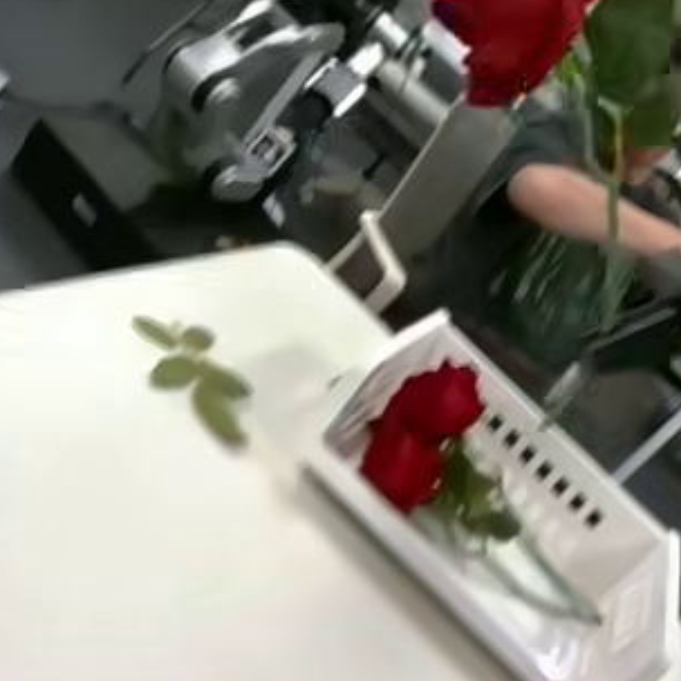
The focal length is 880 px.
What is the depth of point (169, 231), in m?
2.273
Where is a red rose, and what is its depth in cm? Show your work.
Position in the image: (397, 464)
Edges: (368, 445), (435, 490)
Apparent span = √((435 − 368)² + (490 − 445)²) = 81 px
Physical span ≈ 7.2 cm
Depth = focal length × physical span ÷ apparent span = 880 × 7.2 ÷ 81 = 78.2 cm
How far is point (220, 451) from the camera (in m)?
0.729
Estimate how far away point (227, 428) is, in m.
0.758
